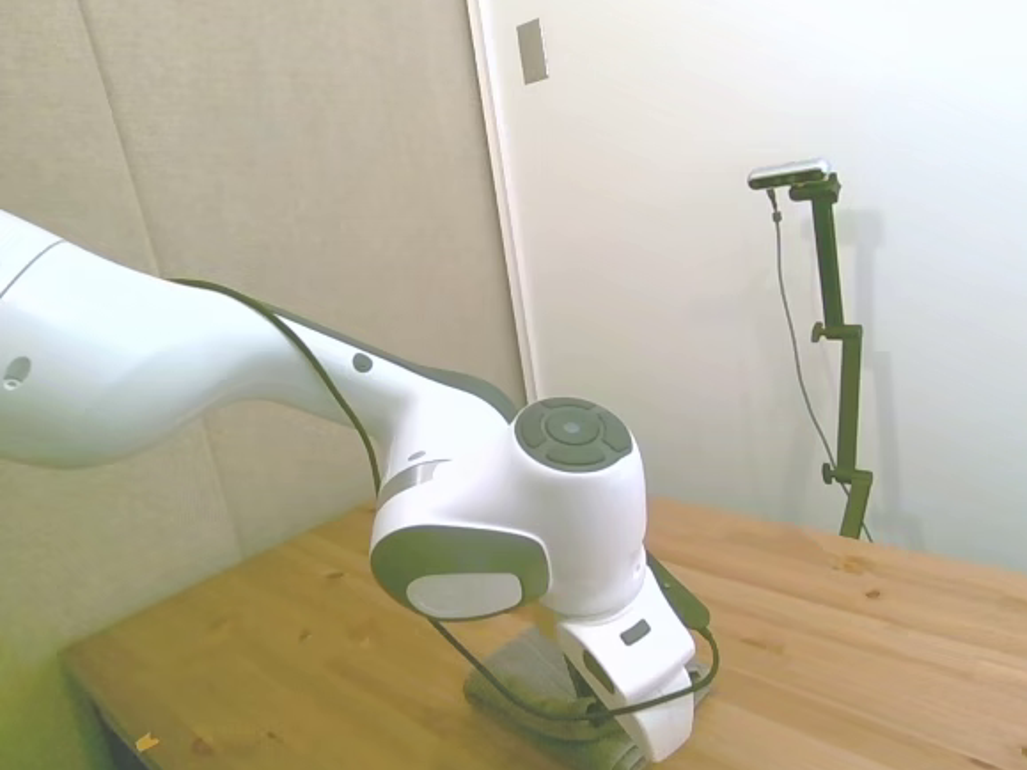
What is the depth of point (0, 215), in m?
0.328
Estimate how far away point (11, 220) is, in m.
0.329
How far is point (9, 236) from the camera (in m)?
0.320
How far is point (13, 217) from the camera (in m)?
0.333
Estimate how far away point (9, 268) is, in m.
0.311
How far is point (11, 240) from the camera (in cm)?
31.9
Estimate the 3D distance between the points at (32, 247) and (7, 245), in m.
0.009
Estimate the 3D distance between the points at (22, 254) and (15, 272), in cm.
1.1
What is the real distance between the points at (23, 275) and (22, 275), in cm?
0.3
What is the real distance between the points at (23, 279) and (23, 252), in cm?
1.2
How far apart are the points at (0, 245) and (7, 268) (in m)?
0.013
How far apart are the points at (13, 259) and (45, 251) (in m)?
0.015
